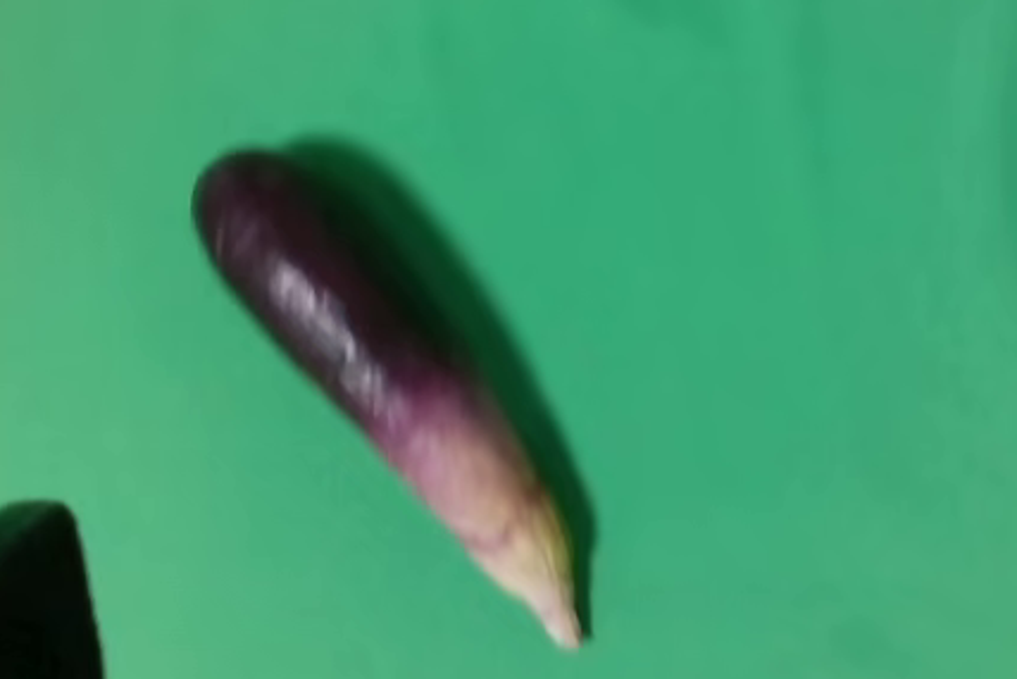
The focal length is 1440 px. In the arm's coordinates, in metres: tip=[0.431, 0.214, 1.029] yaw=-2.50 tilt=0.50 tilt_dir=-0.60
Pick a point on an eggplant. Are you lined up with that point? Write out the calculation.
Eggplant: pixel (367, 349)
Going straight down, the gripper lands at: (811, 408)
Gap right in the picture ≈ -0.116 m
Gap up in the picture ≈ 0.018 m
Picture right, in the arm's axes = (cos(yaw), sin(yaw)) = (cos(-2.50), sin(-2.50)) = (-0.801, -0.598)
Picture up, in the arm's axes = (-sin(yaw), cos(yaw)) = (0.598, -0.801)
Move = gap right × picture right + gap up × picture up = -0.116 × (-0.801, -0.598) + 0.018 × (0.598, -0.801) = (0.104, 0.055) m
Target = tip + move = (0.431, 0.214) + (0.104, 0.055) = (0.535, 0.269) m
Distance to move = √(0.104² + 0.055²) = 0.118 m
Lined up (within 0.02 m)? 0.118 ≥ 0.02, so no
